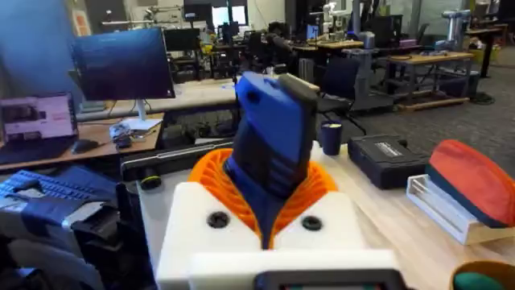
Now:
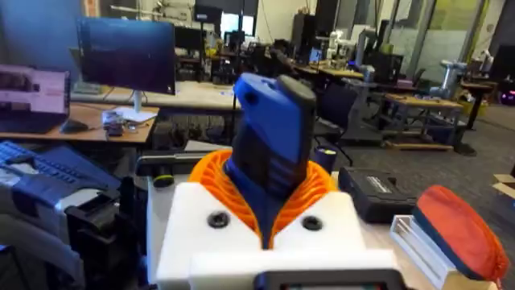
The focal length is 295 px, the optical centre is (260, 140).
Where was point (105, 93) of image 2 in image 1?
[109, 108]
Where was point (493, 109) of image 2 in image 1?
[507, 52]
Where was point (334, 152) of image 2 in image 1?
[339, 125]
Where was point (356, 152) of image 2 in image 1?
[368, 120]
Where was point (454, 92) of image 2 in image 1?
[461, 42]
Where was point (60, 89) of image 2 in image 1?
[66, 112]
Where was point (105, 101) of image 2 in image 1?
[110, 115]
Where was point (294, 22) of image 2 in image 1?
[286, 2]
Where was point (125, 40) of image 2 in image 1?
[116, 52]
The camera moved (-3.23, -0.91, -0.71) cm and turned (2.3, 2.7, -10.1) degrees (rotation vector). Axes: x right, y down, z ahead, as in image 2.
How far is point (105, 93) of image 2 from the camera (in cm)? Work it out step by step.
In image 1: (109, 108)
Lens distortion: small
Corrected for the turn = (109, 108) rotated by (-2.3, -2.7, 10.1) degrees = (99, 92)
Disparity in x = 99 - 105 = -6 px, too small to triangulate
Estimated depth: about 212.5 cm
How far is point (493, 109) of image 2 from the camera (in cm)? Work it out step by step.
In image 1: (507, 52)
Lens distortion: small
Corrected for the turn = (507, 52) rotated by (-2.3, -2.7, 10.1) degrees = (492, 109)
Disparity in x = 492 - 493 = -1 px, too small to triangulate
Estimated depth: about 622.1 cm
